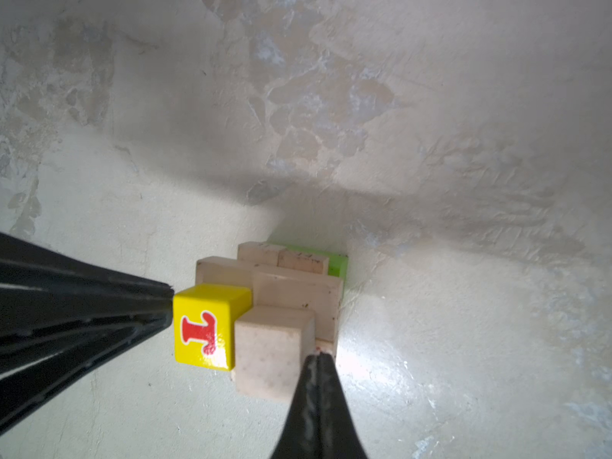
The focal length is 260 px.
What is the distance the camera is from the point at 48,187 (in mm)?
252

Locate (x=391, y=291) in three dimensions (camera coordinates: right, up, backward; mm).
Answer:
(55, -37, -163)

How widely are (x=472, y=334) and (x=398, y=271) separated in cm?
5.4

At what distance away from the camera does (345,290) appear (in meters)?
0.17

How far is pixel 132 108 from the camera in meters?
0.22

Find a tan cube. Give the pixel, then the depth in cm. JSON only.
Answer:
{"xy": [269, 349], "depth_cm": 10.5}

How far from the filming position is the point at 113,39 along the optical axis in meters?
0.22

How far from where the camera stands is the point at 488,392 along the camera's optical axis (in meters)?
0.15

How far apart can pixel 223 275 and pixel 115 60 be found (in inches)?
8.18

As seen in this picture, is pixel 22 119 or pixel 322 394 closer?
pixel 322 394

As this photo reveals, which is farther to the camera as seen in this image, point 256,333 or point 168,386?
point 168,386

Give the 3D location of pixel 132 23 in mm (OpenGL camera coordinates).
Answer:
(-137, 153, -209)

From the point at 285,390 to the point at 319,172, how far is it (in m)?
0.12

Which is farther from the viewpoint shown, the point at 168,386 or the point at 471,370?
the point at 168,386

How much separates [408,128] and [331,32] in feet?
0.25

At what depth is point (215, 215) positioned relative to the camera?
0.20 metres

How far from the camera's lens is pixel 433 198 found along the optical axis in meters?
0.15

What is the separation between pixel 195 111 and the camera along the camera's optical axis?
198 mm
